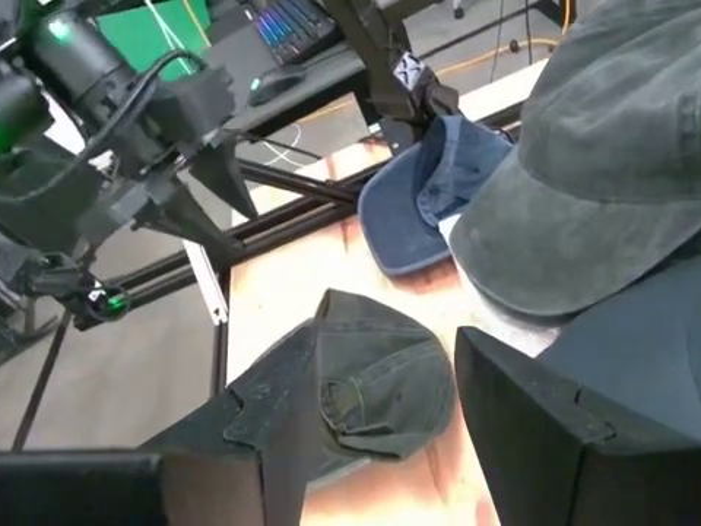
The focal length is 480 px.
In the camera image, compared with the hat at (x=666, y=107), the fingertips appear lower.
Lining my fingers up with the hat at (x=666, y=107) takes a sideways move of 0.132 metres to the right.
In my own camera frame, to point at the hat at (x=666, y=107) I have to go up.
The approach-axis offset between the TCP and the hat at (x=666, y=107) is 0.126 metres.
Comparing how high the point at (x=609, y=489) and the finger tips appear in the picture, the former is lower.
